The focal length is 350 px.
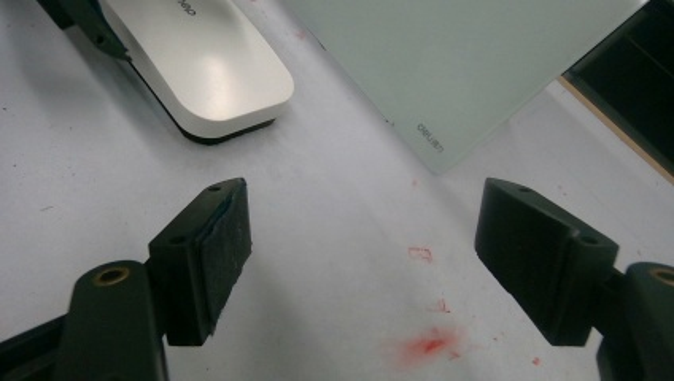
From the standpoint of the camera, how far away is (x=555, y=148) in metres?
0.305

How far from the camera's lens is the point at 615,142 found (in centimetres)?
37.0

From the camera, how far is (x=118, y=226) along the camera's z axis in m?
0.128

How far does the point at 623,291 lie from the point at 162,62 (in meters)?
0.166

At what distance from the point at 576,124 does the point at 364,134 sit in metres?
0.269

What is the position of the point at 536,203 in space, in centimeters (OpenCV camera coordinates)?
(4.8, 0.3, 8.2)

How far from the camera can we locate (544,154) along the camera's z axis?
0.290 meters

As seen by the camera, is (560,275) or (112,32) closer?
(560,275)

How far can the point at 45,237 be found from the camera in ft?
0.384

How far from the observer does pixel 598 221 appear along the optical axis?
0.266 metres

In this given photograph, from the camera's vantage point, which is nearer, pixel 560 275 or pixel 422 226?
pixel 560 275

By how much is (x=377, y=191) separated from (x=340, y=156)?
0.028 metres

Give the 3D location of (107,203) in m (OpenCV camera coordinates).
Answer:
(-0.087, 0.005, 0.131)

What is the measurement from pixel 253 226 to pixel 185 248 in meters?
0.086

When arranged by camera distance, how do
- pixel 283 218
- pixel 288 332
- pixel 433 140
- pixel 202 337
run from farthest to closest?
pixel 433 140
pixel 283 218
pixel 288 332
pixel 202 337

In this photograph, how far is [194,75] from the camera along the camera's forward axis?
0.487 ft

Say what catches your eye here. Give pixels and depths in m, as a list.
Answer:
- eraser (202,67): 0.152 m

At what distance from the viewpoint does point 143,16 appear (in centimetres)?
15.0
